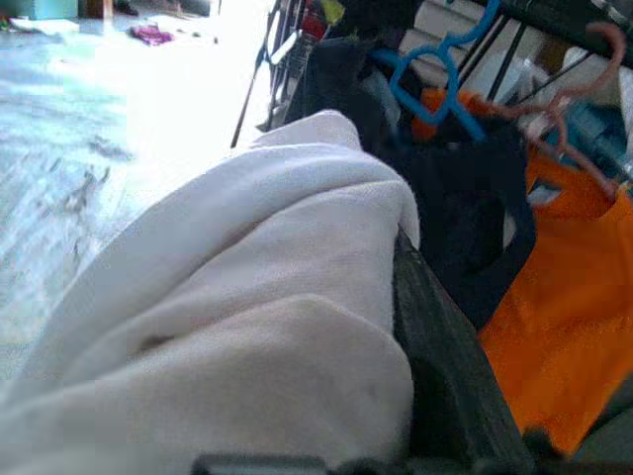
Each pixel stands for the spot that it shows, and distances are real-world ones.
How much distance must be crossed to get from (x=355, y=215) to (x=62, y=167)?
1.30 metres

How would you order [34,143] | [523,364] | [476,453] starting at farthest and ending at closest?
[34,143] → [523,364] → [476,453]

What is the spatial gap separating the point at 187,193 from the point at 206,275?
2.0cm

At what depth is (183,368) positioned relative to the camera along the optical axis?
6.6 centimetres

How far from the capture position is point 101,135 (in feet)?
4.28

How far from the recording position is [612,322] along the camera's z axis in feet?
1.25

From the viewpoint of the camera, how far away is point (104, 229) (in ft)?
3.40

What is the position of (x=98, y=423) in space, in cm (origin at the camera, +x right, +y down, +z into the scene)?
(-3.5, 3.1, 6.5)

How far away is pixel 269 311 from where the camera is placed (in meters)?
0.06

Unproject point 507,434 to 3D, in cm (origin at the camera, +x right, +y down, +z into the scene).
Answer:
(3.0, 3.2, 6.3)

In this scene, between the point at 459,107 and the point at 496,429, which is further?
the point at 459,107

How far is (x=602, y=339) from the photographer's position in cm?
38.8

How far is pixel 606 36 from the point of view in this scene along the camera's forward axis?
0.33m

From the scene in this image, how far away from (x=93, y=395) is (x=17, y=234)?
111.6cm

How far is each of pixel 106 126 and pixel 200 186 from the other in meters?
1.48

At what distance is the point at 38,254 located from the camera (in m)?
0.94

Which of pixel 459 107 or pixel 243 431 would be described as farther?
pixel 459 107

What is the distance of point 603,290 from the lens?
1.242 ft

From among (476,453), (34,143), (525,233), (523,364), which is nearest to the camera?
(476,453)

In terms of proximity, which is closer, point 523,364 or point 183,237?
point 183,237

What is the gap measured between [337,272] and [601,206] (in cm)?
40.3

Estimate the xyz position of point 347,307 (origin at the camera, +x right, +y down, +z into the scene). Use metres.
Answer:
(0.005, 0.012, 0.063)

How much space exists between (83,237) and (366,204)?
3.591 ft
